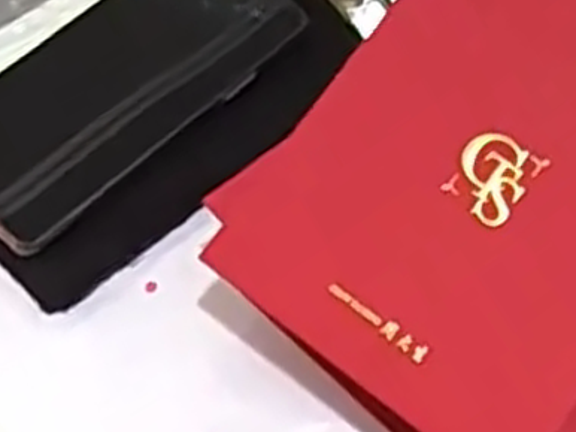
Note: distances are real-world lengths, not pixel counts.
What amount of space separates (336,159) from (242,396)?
0.11 meters

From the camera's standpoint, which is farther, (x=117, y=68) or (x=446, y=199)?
(x=117, y=68)

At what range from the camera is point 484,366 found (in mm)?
374

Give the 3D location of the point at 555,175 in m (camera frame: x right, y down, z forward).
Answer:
(0.096, -0.014, 0.383)

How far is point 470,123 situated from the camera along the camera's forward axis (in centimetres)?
39.1

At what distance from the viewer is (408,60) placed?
39.7 centimetres

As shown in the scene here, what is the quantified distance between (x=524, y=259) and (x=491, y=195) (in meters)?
0.03

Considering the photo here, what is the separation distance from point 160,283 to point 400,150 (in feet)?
0.44

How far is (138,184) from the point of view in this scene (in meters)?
0.47

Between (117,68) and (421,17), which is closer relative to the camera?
(421,17)

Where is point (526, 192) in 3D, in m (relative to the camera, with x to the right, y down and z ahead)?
(0.086, -0.009, 0.384)

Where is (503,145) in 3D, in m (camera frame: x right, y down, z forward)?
(0.079, -0.026, 0.389)

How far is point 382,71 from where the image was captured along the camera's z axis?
0.40 m

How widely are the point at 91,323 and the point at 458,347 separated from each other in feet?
0.54

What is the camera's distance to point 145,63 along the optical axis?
0.50 meters

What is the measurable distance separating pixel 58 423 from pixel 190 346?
6.0 centimetres

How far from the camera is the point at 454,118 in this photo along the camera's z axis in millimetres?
391

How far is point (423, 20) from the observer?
1.311 feet

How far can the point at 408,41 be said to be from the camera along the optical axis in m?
0.40

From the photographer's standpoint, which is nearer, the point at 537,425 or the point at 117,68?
the point at 537,425

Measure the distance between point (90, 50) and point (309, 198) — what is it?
0.16m
